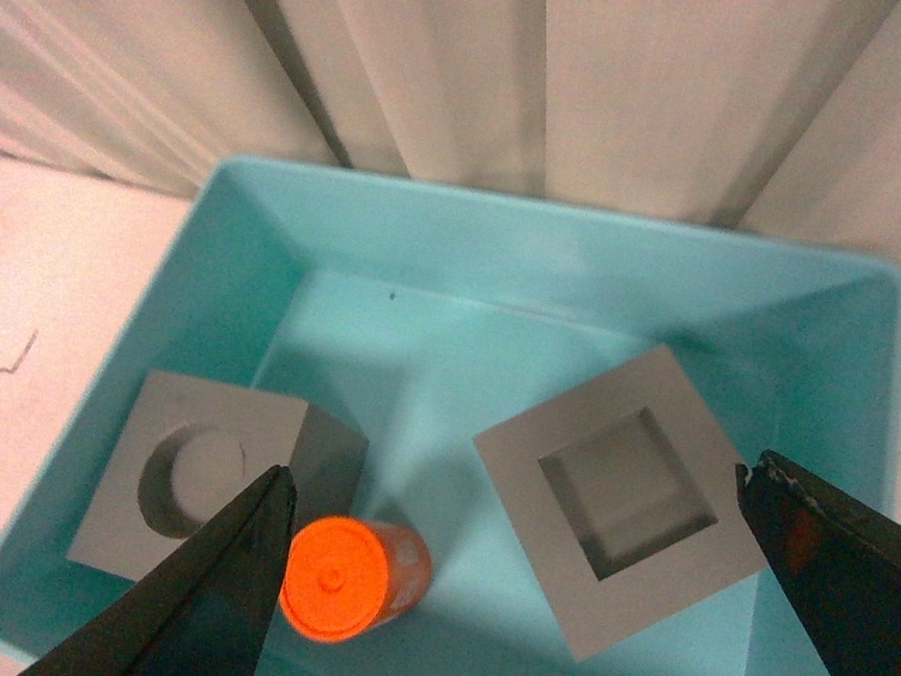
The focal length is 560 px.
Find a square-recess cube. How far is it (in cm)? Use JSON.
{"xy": [627, 492], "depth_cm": 21.9}
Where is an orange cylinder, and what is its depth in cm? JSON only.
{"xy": [339, 578], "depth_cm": 21.5}
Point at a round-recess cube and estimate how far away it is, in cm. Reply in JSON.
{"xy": [197, 478], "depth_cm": 26.3}
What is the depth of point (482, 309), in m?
0.346
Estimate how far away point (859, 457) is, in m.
0.203
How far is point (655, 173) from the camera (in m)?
0.217
